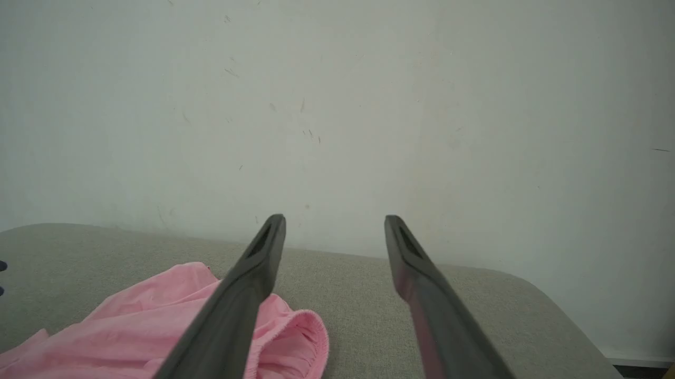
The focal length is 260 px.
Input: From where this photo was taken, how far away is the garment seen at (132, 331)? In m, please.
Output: Estimated at 0.24 meters.
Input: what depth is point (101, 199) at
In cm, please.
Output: Maybe 68 centimeters.
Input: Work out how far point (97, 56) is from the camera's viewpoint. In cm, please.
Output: The camera is 55 centimeters from point (97, 56).
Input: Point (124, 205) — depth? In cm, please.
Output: Maybe 67 centimeters.
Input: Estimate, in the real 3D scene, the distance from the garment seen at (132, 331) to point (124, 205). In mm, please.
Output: approx 566 millimeters
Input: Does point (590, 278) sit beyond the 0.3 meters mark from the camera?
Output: yep
